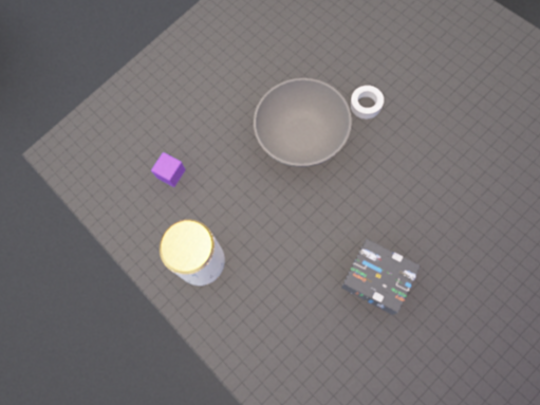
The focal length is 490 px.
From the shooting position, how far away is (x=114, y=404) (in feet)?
4.896

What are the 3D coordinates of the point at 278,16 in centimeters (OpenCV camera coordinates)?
(1.4, -33.0, 86.6)

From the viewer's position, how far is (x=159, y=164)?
0.752 m

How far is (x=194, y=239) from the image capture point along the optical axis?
635mm

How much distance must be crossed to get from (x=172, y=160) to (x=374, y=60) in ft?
1.233

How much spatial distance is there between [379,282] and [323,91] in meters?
0.306

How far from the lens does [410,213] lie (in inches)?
29.43

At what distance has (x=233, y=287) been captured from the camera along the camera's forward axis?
2.377 ft

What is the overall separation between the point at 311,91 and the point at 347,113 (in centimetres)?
7.4

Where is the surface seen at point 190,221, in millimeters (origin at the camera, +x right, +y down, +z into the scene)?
(-106, 25, 644)

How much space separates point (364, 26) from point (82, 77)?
1.363m

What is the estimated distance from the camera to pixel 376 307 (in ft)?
2.322

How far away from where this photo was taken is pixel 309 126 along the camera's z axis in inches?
31.26

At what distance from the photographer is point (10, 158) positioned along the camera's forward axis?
1769mm
